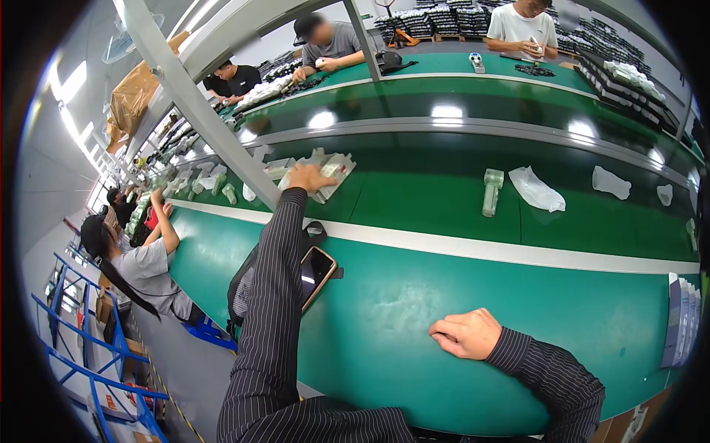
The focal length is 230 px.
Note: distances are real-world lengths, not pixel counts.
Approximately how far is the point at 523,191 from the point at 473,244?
19.0 centimetres

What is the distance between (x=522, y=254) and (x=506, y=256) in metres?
0.037

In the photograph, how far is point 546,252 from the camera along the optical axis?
1.173ft

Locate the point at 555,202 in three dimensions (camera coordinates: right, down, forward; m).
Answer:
(0.415, -0.037, 0.374)

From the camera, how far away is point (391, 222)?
0.515 m

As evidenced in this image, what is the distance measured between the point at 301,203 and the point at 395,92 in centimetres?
90.9

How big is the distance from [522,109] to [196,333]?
250.0cm

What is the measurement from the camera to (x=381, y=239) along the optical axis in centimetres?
47.8

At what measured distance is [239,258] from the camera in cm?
60.1

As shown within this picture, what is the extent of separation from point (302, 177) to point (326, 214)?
130mm

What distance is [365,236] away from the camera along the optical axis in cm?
49.8

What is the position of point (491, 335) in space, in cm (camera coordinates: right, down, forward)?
(19.3, 18.1, 28.1)

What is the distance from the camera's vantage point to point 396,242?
46.2cm

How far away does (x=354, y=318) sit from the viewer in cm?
42.2

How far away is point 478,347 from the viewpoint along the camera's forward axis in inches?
10.96

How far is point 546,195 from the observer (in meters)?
0.396

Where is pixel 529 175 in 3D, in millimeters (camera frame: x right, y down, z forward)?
(398, -109, 448)
